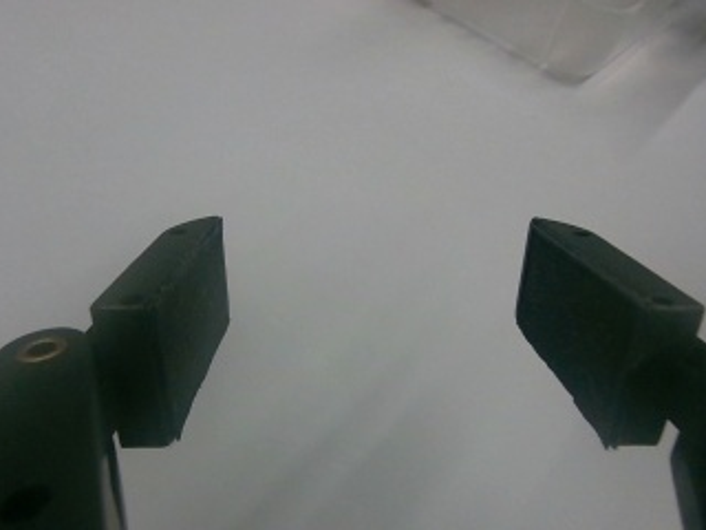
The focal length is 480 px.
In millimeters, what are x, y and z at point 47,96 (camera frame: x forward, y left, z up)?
(255, 166, 92)

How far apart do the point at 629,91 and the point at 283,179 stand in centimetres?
26.1

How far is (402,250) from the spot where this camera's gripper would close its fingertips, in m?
0.12

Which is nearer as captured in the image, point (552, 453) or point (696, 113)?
point (552, 453)

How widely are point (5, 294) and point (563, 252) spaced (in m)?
0.20

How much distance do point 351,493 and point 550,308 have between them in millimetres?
100

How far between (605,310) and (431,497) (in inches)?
4.25

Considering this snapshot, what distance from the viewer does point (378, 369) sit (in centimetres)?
18.6

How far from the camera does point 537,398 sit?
18.8 centimetres

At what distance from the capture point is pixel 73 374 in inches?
2.54

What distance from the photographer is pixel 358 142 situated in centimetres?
26.6

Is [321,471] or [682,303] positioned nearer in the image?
[682,303]

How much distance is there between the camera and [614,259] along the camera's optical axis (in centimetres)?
8.7

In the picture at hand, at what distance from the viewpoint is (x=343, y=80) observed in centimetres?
30.0

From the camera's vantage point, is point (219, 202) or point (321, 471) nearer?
point (321, 471)

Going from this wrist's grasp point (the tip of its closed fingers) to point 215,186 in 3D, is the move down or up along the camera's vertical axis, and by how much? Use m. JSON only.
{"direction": "up", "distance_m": 0.034}

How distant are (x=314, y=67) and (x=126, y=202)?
15.2cm

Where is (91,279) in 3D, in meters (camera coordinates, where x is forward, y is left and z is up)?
(0.193, 0.107, -0.006)

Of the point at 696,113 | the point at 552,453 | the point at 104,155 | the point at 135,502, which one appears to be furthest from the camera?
the point at 696,113

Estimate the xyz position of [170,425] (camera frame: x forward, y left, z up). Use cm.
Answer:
(7.8, 3.0, -2.6)

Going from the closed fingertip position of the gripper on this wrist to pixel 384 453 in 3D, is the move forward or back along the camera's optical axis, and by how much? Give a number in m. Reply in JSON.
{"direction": "forward", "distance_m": 0.059}

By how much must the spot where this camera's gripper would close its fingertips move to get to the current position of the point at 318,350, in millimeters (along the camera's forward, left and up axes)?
(80, 16, -38)

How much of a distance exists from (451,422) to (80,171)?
0.665 ft

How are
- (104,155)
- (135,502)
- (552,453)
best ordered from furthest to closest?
(104,155), (552,453), (135,502)

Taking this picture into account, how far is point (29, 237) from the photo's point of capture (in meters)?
0.20

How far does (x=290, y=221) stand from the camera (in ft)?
0.74

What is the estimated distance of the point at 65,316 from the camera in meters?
0.18
